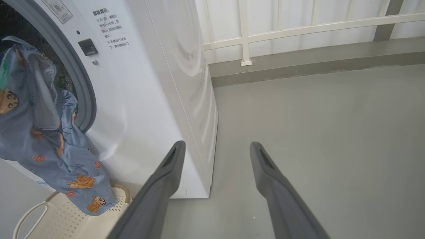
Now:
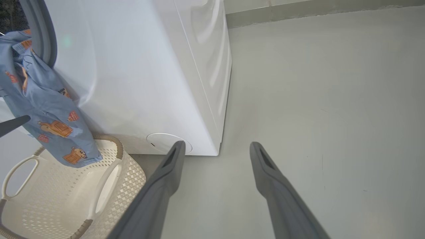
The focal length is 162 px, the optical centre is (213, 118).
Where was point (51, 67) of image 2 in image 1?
[84, 133]
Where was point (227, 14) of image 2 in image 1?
[212, 78]
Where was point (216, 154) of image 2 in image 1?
[207, 196]
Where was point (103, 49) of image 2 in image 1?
[133, 125]
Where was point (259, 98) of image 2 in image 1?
[241, 146]
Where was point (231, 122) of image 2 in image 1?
[219, 168]
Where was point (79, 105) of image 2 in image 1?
[99, 159]
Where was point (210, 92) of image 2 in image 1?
[201, 146]
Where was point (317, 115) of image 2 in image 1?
[286, 160]
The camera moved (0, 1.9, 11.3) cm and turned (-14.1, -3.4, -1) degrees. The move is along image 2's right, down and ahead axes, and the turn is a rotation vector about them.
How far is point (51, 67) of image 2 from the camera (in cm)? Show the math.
In image 1: (84, 133)
Lens distortion: too large to triangulate
Depth ≈ 24.6 cm
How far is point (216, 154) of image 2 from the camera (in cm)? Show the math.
In image 1: (207, 196)
Lens distortion: small
Without the rotation = (207, 196) rotated by (14.1, 3.4, 1) degrees = (216, 151)
Parallax in y = 151 − 154 = -3 px, too small to triangulate
Depth ≈ 37.7 cm
